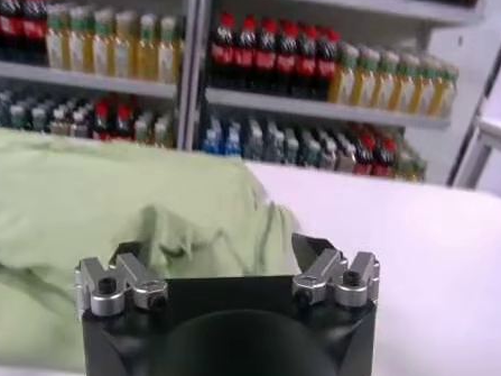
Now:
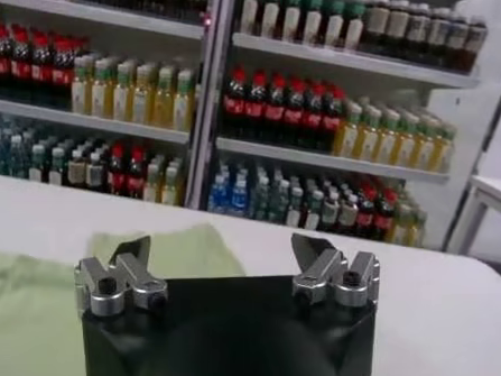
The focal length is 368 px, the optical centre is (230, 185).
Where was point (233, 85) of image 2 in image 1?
[221, 32]
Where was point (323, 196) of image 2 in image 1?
[320, 148]
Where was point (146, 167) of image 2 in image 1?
[133, 125]
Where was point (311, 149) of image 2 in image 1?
[305, 99]
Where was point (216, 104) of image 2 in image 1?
[204, 54]
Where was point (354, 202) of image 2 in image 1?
[352, 153]
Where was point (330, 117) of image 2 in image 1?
[325, 62]
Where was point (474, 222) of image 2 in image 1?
[477, 167]
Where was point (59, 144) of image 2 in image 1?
[40, 104]
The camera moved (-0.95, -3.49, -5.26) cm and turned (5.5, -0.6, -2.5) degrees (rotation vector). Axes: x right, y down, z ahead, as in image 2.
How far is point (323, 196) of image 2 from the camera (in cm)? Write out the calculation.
In image 1: (320, 148)
Lens distortion: small
With the camera's turn undone = (320, 148) rotated by (-5.5, 0.6, 2.5) degrees = (324, 187)
Parallax in y = 187 - 196 = -9 px, too small to triangulate
Depth: about 139.6 cm
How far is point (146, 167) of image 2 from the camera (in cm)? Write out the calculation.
In image 1: (133, 125)
Lens distortion: small
With the camera's turn undone = (133, 125) rotated by (-5.5, 0.6, 2.5) degrees = (140, 157)
Parallax in y = 157 - 167 = -10 px
Pixels from centre = 157 - 185 = -28 px
Depth = (focal length * move down - pixels from centre * move ahead) / parallax = (368 * (-3.49) - (-28) * (-5.26)) / (-10) = (-1284.32 - 147.28) / (-10) = -1431.6 / (-10) = 143.2 cm
